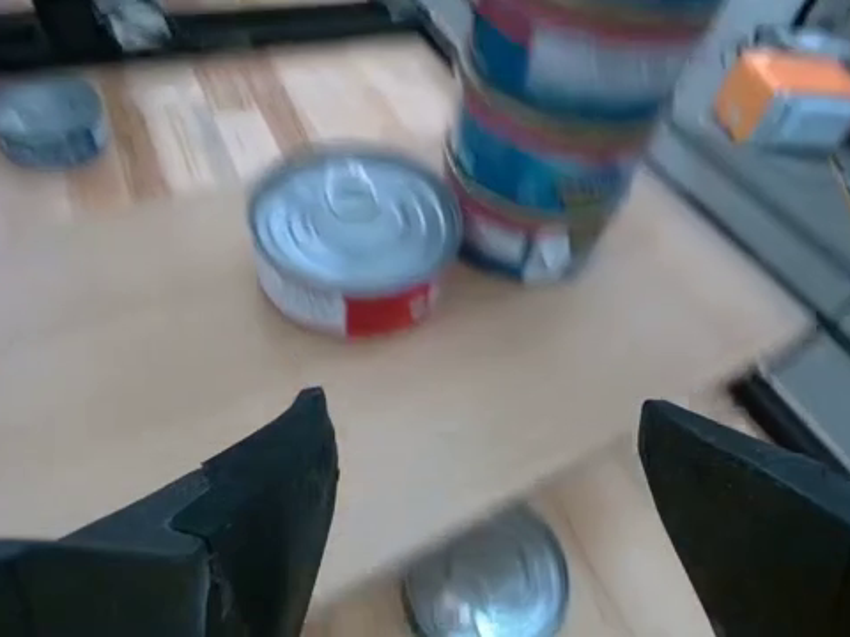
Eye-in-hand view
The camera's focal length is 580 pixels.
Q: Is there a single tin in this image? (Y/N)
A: Y
